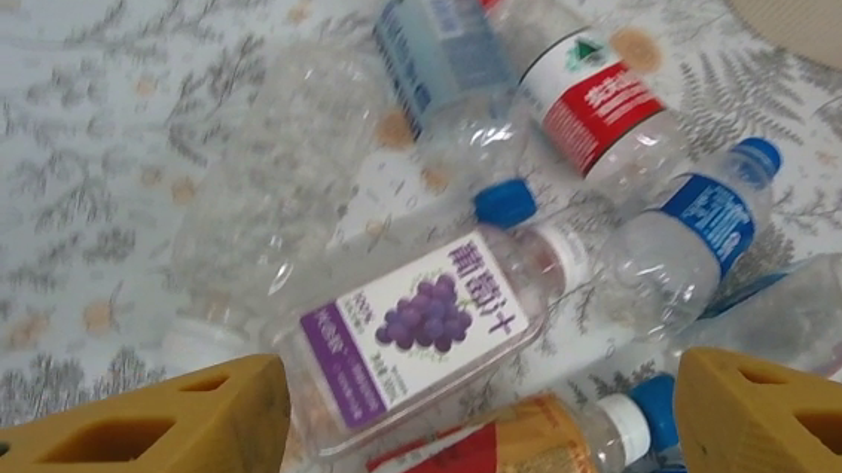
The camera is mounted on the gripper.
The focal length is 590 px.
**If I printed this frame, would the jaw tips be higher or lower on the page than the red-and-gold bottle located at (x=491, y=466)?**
In the frame, the jaw tips appear higher than the red-and-gold bottle located at (x=491, y=466).

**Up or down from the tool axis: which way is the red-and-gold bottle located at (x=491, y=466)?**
In gripper coordinates, pointing straight at the red-and-gold bottle located at (x=491, y=466) requires the gripper to move down.

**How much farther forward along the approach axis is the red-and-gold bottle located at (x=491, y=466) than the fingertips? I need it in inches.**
Depth-wise, along the approach, the red-and-gold bottle located at (x=491, y=466) lies in front of the fingers by 3.4 inches.

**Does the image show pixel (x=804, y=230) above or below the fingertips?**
Pixel (x=804, y=230) appears above the fingertips in the image.

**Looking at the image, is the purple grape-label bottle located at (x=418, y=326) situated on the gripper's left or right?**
To grasp the purple grape-label bottle located at (x=418, y=326), the jaws have to slide left.

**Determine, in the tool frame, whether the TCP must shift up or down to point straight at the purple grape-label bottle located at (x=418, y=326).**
In the gripper frame, the vertical direction toward the purple grape-label bottle located at (x=418, y=326) is down.

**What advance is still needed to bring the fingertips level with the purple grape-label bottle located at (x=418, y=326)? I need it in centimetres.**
Measured along the approach axis, the fingertips are short of the purple grape-label bottle located at (x=418, y=326) by 13.7 centimetres.

